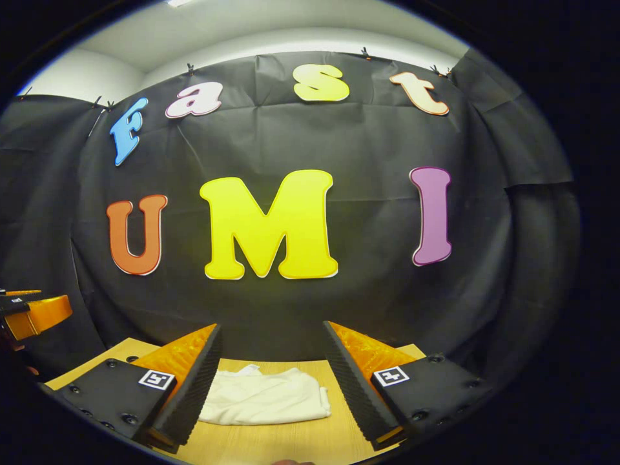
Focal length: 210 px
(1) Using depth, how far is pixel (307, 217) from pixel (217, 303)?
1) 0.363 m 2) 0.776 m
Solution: 1
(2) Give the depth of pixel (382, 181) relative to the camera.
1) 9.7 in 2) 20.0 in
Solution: 2
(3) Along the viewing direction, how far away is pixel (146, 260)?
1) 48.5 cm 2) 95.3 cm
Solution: 1
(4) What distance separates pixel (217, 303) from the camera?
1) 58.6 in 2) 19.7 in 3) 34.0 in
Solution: 2
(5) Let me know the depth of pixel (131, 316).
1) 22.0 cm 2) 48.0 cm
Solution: 2
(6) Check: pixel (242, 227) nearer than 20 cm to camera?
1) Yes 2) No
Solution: 2
